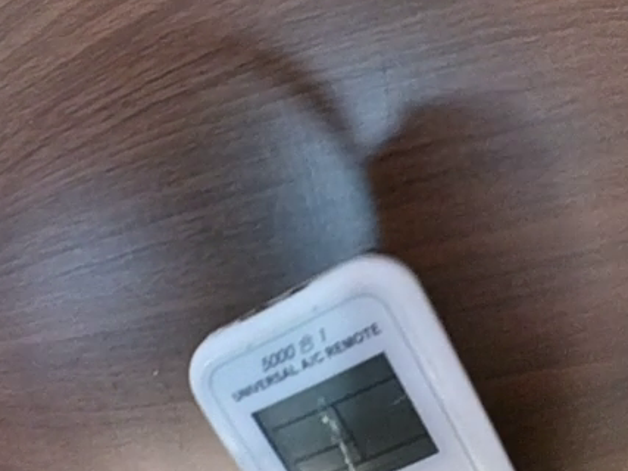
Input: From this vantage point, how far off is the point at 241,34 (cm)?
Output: Estimated at 11cm.
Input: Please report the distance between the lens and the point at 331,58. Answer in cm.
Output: Roughly 11cm.
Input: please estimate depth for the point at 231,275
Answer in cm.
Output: Somewhere near 11cm.
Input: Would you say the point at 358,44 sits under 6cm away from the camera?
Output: No.
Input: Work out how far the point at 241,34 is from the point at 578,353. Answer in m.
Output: Approximately 0.11m.
